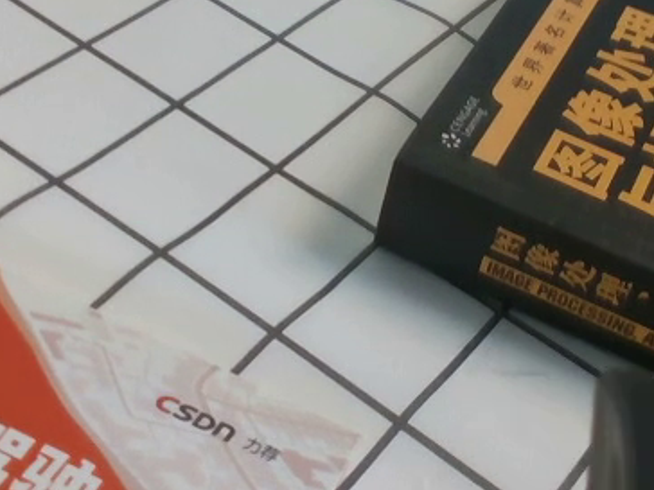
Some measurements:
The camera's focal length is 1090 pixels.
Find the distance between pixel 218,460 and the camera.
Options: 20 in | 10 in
10 in
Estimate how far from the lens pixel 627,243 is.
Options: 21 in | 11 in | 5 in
11 in
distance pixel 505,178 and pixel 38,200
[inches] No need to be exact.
5 in.
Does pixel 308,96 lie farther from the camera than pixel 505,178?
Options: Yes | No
Yes
